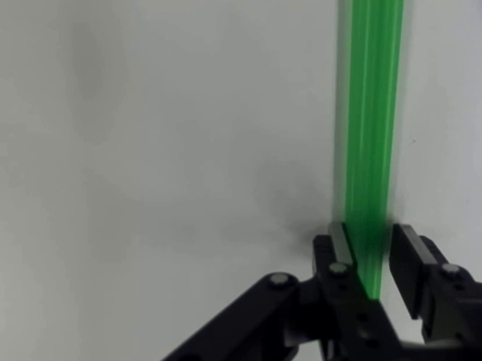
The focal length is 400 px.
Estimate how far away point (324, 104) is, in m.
0.15
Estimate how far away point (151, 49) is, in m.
0.14
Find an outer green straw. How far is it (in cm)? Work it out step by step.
Location: (374, 104)
Edge pixels: (346, 142), (391, 146)
Size in the image = sqrt((391 - 346)**2 + (146 - 142)**2) = 45 px
Actual size ~ 1.7 cm
Depth = focal length * actual size / size in the image = 400 * 1.7 / 45 = 15.1 cm
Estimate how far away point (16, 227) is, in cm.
15.6
